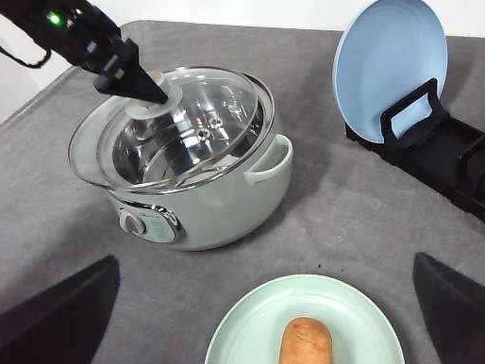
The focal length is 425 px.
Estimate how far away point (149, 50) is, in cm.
100.5
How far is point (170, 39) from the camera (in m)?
1.021
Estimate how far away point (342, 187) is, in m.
0.598
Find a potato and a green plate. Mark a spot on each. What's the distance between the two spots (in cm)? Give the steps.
Potato: pixel (306, 354), depth ~ 40.0 cm
Green plate: pixel (241, 356), depth ~ 45.9 cm
Offset across the image ~ 7.0 cm
Depth offset = 45.9 - 40.0 = 5.9 cm
Total distance = sqrt(offset across the image**2 + depth offset**2) = sqrt(7.0**2 + 5.9**2) = 9.2 cm
